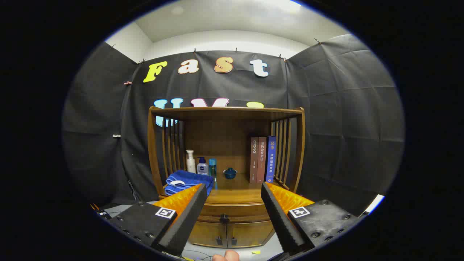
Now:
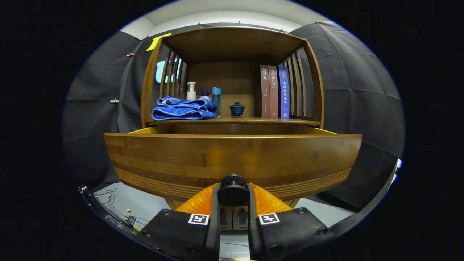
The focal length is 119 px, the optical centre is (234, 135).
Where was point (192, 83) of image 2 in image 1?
[190, 152]
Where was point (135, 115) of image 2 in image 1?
[138, 152]
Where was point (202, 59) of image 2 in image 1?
[197, 119]
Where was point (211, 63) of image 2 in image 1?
[207, 122]
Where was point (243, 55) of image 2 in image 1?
[237, 119]
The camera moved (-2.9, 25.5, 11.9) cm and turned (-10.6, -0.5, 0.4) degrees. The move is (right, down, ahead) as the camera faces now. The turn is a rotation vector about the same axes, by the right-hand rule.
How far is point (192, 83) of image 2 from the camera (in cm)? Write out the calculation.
Same point in image 1: (190, 152)
Lens distortion: too large to triangulate
Estimated depth ≈ 45.5 cm
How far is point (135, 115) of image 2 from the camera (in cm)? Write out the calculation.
Same point in image 1: (138, 152)
Lens distortion: too large to triangulate
Estimated depth ≈ 85.5 cm
